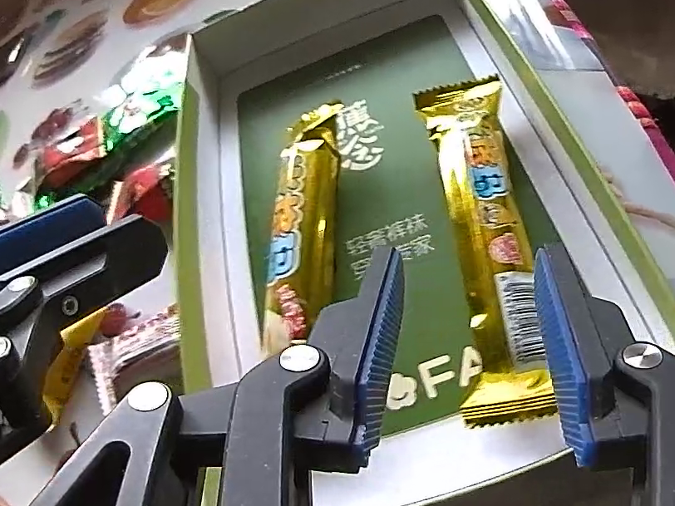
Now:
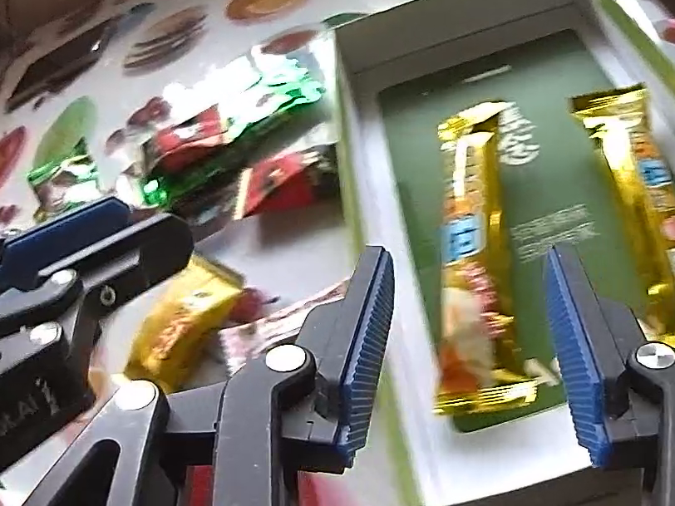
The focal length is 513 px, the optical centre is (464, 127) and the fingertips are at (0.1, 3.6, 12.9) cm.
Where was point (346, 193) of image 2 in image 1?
[176, 208]
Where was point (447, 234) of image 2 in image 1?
[271, 252]
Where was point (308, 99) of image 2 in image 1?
[176, 106]
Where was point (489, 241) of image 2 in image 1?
[305, 261]
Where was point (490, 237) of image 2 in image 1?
[307, 256]
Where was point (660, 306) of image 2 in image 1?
[482, 340]
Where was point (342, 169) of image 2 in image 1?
[176, 183]
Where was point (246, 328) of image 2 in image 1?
[108, 344]
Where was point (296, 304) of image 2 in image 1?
[145, 321]
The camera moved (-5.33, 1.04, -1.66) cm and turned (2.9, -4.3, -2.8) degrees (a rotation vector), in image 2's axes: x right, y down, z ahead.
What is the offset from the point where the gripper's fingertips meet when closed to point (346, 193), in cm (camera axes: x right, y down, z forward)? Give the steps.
In image 1: (176, 208)
Lens distortion: too large to triangulate
Depth ≈ 20.0 cm
Right of the camera = (x - centre x) · depth / focal length = (346 - 464) · 20.0 / 513 = -4.6 cm
Down from the camera = (y - centre y) · depth / focal length = (193 - 127) · 20.0 / 513 = 2.6 cm
From the fingertips = (right, down, depth) - fingertips = (-4.6, 2.6, 20.0) - (0.1, 3.6, 12.9) = (-4.7, -1.0, 7.1) cm
Between the fingers? no
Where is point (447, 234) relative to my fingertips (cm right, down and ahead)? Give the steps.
In image 1: (271, 252)
Lens distortion: too large to triangulate
Depth ≈ 19.1 cm
Right of the camera = (x - centre x) · depth / focal length = (447 - 464) · 19.1 / 513 = -0.6 cm
Down from the camera = (y - centre y) · depth / focal length = (234 - 127) · 19.1 / 513 = 4.0 cm
From the fingertips = (right, down, depth) - fingertips = (-0.6, 4.0, 19.1) - (0.1, 3.6, 12.9) = (-0.7, 0.4, 6.2) cm
Between the fingers? no
